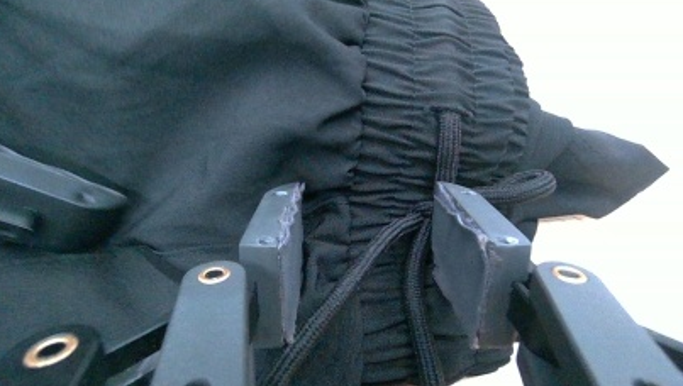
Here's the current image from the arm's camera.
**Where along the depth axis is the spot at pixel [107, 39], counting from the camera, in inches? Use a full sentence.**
Relative to the camera, the spot at pixel [107, 39] sits at a depth of 3.9 inches.

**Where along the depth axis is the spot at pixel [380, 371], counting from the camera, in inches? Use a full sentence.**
Relative to the camera, the spot at pixel [380, 371] sits at a depth of 4.1 inches.

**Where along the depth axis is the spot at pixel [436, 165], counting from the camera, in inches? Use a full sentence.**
Relative to the camera, the spot at pixel [436, 165] sits at a depth of 4.0 inches.

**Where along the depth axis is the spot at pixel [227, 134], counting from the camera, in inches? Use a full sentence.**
Relative to the camera, the spot at pixel [227, 134] sits at a depth of 4.1 inches.

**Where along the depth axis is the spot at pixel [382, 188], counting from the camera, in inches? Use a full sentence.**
Relative to the camera, the spot at pixel [382, 188] sits at a depth of 4.0 inches.

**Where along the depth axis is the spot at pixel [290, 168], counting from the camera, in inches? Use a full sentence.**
Relative to the camera, the spot at pixel [290, 168] sits at a depth of 4.1 inches.

